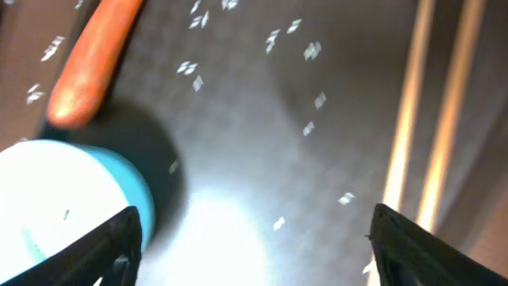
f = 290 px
- end effector to the carrot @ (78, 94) axial: 11.1 cm
- the carrot lateral displacement relative to the gripper: 12.2 cm left
- wrist frame vert delta from the gripper axis to the carrot: 0.9 cm up
